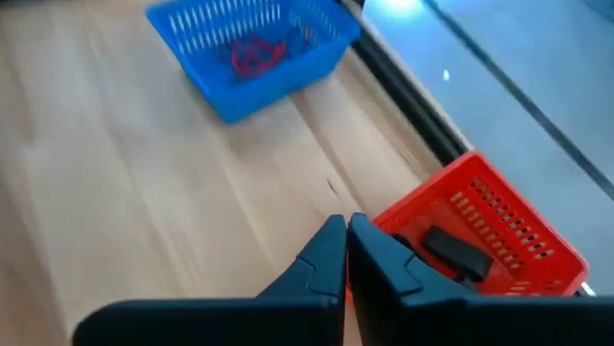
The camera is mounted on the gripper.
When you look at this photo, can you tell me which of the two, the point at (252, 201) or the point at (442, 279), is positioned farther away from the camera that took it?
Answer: the point at (252, 201)
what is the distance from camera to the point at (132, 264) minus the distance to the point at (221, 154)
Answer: about -5 centimetres
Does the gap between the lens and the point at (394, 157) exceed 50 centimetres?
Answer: no
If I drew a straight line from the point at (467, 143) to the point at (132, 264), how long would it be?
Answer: about 30 centimetres
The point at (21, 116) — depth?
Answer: about 28 centimetres
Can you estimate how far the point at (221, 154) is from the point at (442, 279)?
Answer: about 25 centimetres
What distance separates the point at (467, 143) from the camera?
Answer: about 30 centimetres
